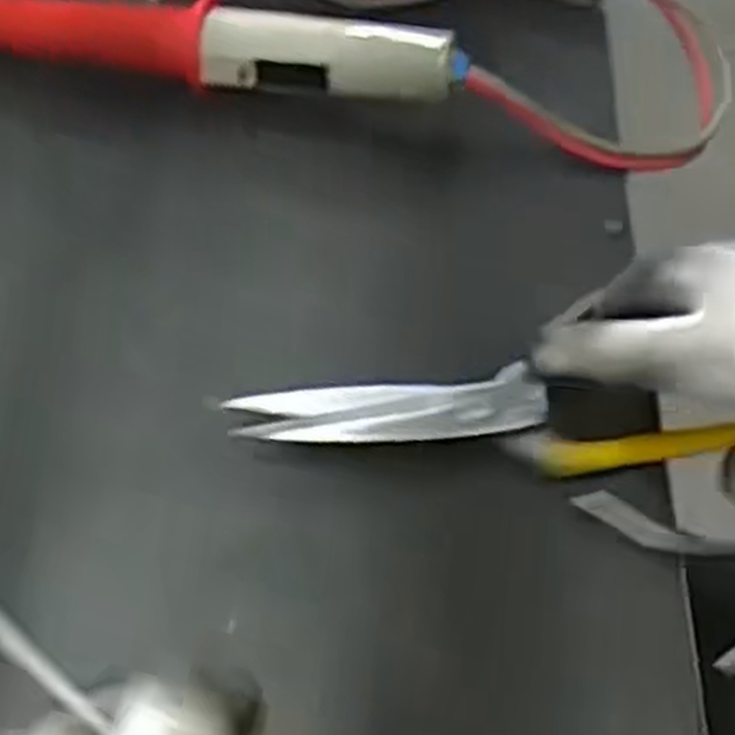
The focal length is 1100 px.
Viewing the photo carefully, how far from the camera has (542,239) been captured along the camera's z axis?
47.3cm

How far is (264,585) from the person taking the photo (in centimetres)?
36.3

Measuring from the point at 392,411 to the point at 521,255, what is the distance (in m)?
0.12

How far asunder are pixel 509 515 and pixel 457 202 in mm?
156

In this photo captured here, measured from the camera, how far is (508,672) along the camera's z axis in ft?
1.16

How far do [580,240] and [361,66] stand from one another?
0.12 meters

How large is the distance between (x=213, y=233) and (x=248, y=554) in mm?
144

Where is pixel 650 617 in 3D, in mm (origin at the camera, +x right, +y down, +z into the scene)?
(91, 81, 357)

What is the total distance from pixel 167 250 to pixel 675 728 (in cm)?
25.6

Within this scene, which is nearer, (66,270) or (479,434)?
(479,434)

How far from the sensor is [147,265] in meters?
0.43

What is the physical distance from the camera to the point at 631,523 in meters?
0.37

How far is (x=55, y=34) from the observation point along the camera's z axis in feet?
1.56

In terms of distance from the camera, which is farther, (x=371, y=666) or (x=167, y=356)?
(x=167, y=356)

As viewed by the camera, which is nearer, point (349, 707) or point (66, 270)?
point (349, 707)

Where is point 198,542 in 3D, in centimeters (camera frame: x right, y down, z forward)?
(-5.6, 5.8, 36.8)

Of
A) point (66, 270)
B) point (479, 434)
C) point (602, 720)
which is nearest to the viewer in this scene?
point (602, 720)

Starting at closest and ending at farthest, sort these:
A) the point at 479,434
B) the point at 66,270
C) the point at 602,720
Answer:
the point at 602,720
the point at 479,434
the point at 66,270

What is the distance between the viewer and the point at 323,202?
1.521 ft

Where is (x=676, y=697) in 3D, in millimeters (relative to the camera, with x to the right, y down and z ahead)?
(97, 103, 345)

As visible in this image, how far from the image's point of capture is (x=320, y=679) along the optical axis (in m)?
0.35

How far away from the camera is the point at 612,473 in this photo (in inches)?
15.31
